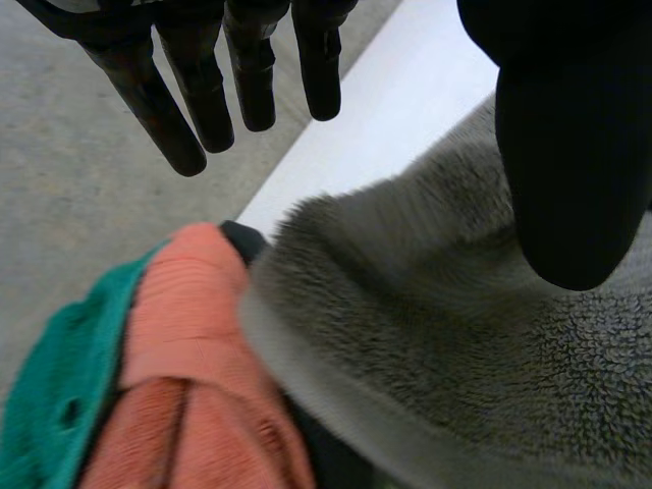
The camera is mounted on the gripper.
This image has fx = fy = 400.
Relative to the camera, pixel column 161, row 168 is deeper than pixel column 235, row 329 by 32.9 cm.
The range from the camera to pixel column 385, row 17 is 61.9 cm.
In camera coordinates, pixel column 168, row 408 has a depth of 16.1 cm.
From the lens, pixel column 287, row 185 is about 47.3 cm away.
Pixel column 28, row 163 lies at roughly 42.8 cm from the camera.
